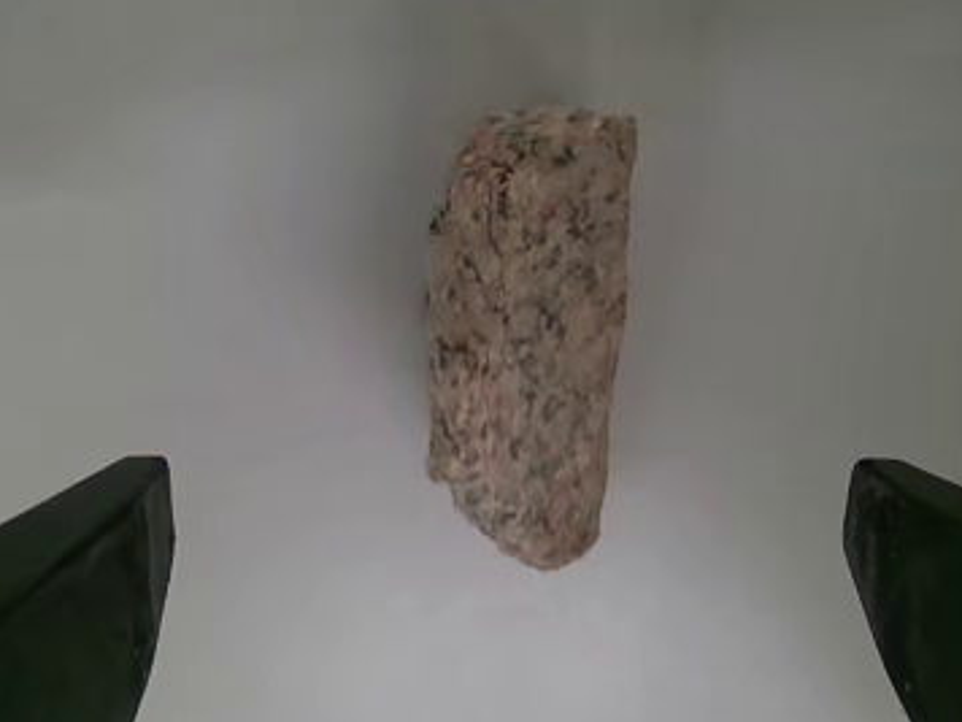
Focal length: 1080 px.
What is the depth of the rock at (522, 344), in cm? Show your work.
Actual span ≈ 5.7 cm
Edge pixels: (509, 553), (538, 113)
Span in the image = √((538 - 509)² + (553 - 113)²) = 441 px
Distance from the camera = focal length × actual span / span in the image = 1080 × 5.7 / 441 = 14.0 cm
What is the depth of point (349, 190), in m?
0.159
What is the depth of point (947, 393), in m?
0.178
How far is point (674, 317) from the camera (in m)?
0.169
